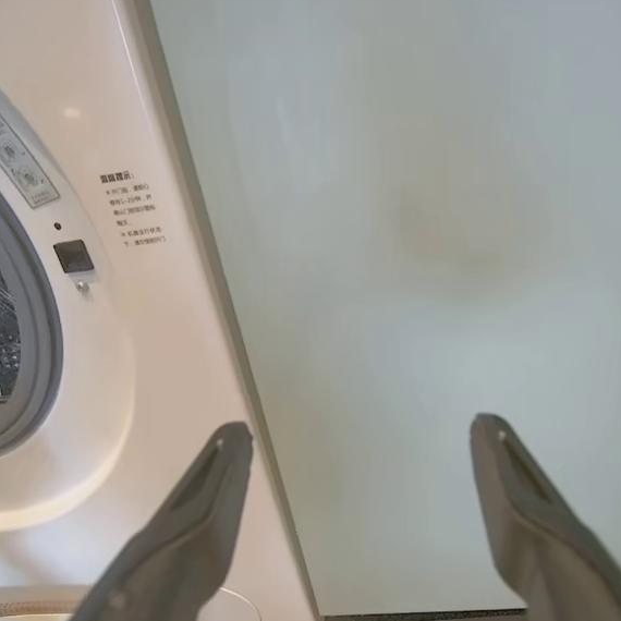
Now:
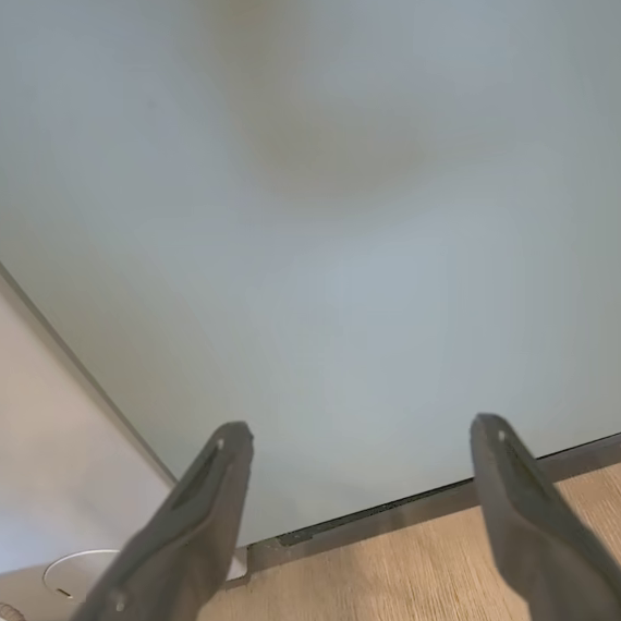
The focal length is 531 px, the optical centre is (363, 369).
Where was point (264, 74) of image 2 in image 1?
[468, 276]
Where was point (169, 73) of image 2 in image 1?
[406, 264]
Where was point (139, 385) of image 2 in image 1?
[303, 461]
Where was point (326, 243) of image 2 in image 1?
[476, 390]
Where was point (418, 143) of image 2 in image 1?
[564, 336]
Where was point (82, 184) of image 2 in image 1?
[323, 318]
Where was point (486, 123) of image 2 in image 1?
[618, 332]
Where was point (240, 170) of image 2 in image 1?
[431, 330]
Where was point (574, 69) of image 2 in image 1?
out of view
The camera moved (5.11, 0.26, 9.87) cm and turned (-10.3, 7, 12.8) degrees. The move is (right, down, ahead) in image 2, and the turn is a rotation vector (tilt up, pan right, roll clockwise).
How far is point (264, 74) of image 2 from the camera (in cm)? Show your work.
Same point in image 1: (468, 276)
Lens distortion: small
Corrected for the turn = (468, 276) rotated by (10.3, -7, -12.8) degrees = (371, 161)
Disparity in x = 371 − 264 = 107 px
Pixels from centre = 371 − 363 = 8 px
Depth = (focal length × move right − pixels from centre × move ahead) / disparity = (531 × 5.11 − 8 × 9.87) / 107 = (2713.41 − 78.96) / 107 = 2634.45 / 107 = 24.6 cm
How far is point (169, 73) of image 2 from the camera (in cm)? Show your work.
Same point in image 1: (406, 264)
Lens distortion: too large to triangulate
Depth by eye ≈ 23.3 cm
